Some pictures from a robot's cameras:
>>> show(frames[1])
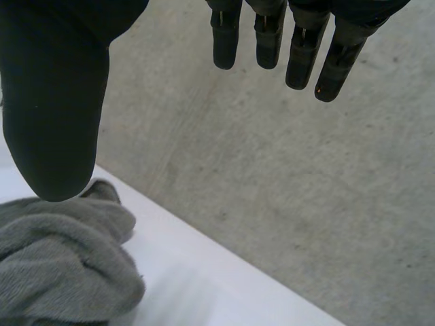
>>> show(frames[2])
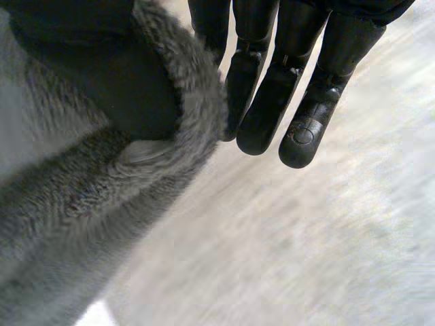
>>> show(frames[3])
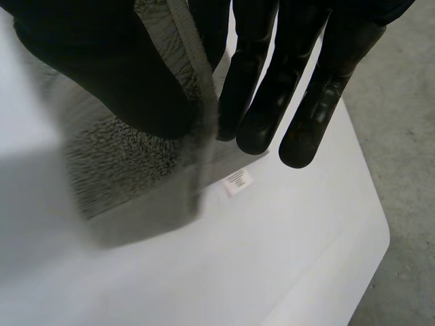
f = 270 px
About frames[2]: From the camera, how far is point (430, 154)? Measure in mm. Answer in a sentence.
The camera depth at point (430, 154) is 596 millimeters.
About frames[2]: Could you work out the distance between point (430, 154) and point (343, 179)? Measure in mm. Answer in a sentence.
The distance of point (430, 154) from point (343, 179) is about 203 millimeters.
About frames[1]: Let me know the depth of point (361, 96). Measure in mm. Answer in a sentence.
Point (361, 96) lies at roughly 607 millimeters from the camera.
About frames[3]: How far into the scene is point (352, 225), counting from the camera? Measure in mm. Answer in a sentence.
Point (352, 225) is at a depth of 557 millimeters.
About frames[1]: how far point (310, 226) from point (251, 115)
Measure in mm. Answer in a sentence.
distance from point (310, 226) to point (251, 115) is roughly 311 millimeters
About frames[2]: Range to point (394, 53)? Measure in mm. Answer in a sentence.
From the lens, point (394, 53) is about 690 millimeters away.
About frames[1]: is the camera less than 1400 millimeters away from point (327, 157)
yes
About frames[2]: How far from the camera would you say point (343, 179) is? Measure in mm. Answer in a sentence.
The estimated depth of point (343, 179) from the camera is 602 millimeters.
